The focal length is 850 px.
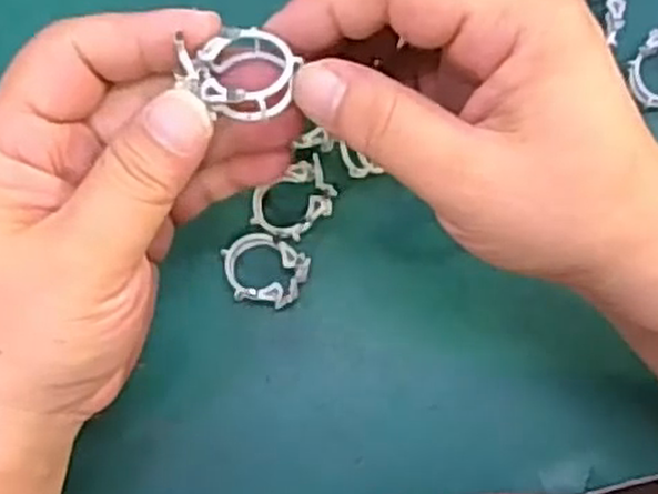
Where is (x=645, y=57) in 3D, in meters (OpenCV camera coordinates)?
(0.122, -0.072, 0.336)

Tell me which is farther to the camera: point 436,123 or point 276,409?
point 276,409

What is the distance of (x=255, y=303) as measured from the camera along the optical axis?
0.321 m

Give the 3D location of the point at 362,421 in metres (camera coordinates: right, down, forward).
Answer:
(0.013, 0.067, 0.316)

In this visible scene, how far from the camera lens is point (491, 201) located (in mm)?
217

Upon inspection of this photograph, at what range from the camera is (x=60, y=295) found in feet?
0.719

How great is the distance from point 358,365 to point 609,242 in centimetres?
12.5

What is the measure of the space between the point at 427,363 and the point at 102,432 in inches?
4.91

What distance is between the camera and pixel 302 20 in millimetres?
234

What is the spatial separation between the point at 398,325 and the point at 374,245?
0.032 meters

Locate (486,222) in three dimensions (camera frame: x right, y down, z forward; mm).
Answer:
(41, -6, 219)

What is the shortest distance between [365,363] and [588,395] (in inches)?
3.38

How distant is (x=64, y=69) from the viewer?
0.230 meters

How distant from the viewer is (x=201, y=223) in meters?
0.324

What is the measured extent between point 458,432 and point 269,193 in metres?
0.117

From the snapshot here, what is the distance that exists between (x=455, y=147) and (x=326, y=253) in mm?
117

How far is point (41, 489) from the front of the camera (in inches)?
9.83

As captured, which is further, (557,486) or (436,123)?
(557,486)

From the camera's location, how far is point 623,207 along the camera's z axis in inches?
8.71

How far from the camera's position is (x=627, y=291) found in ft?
0.759

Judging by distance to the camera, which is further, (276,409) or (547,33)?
(276,409)
